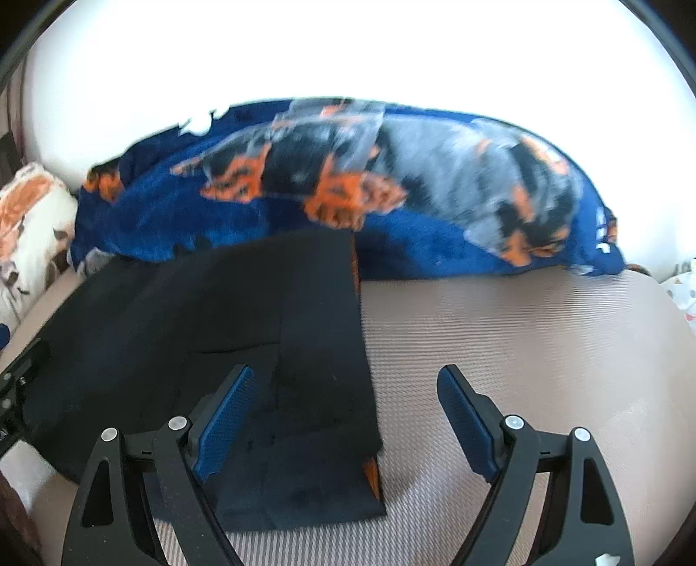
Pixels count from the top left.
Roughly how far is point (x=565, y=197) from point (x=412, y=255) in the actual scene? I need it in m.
0.184
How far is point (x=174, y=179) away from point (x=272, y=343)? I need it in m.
0.209
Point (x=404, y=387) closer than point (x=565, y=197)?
yes
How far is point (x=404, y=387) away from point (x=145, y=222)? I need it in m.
0.285
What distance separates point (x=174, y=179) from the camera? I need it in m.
0.210
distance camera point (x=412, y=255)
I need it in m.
0.224
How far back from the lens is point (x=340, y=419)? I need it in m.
0.103
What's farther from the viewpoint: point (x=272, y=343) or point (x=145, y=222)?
point (x=145, y=222)
